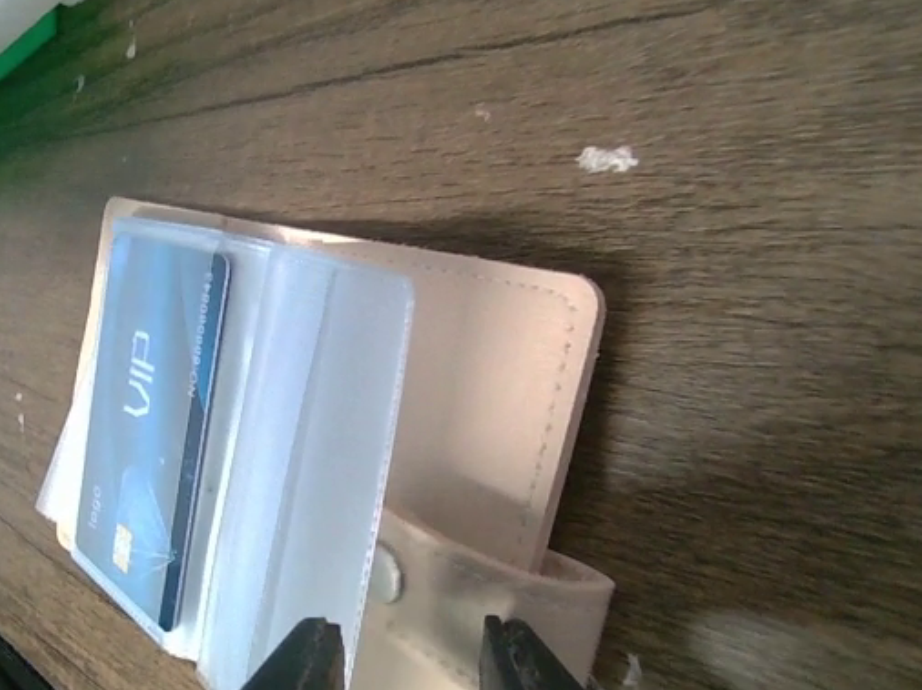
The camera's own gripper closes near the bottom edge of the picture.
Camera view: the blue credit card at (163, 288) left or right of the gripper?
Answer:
left
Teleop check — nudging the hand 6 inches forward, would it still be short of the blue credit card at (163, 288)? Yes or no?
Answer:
No.
